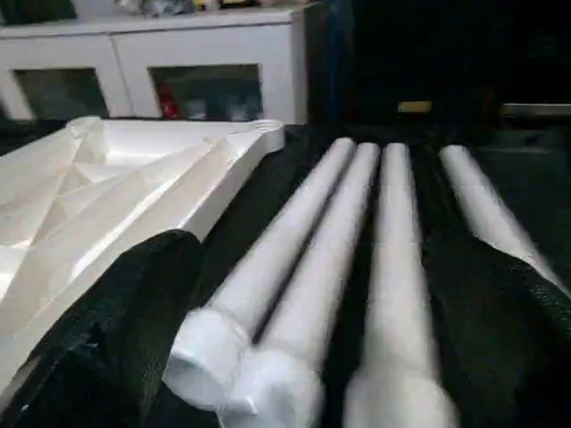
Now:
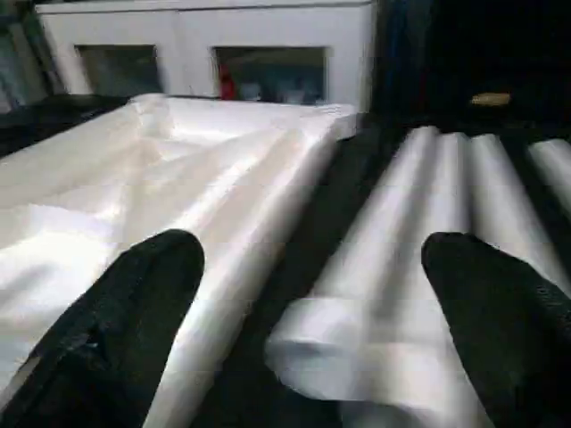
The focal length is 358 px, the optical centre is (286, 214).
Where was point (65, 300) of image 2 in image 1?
out of view
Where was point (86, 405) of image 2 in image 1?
on the gripper
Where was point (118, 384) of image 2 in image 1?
on the gripper
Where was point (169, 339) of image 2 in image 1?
on the gripper
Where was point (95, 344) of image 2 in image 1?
on the gripper
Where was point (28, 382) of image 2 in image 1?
on the gripper
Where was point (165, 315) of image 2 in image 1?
on the gripper
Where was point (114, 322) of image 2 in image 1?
on the gripper
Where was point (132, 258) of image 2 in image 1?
on the gripper
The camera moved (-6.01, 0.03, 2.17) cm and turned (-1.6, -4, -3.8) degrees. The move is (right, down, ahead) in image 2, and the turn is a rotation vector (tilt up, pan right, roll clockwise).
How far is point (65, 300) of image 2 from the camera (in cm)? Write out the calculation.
Match in image 1: out of view, so can't triangulate
Estimated depth ~ 25.6 cm
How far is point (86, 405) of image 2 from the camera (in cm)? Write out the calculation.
Match in image 1: it moves with the camera, so can't triangulate
Estimated depth ~ 5.6 cm
